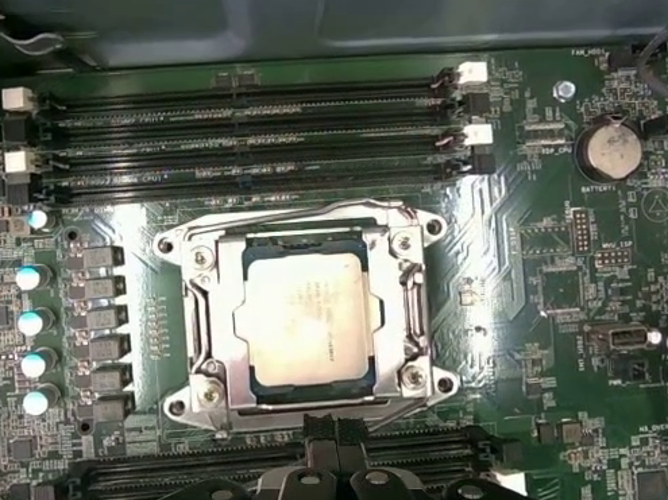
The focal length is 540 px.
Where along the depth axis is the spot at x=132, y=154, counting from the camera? 0.183m
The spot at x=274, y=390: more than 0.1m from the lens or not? yes
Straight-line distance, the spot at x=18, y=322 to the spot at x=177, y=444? 0.068m
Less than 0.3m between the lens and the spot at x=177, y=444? yes
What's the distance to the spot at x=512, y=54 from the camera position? 0.199m
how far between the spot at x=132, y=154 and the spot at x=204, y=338 0.069m
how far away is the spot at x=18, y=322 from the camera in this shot 0.171m
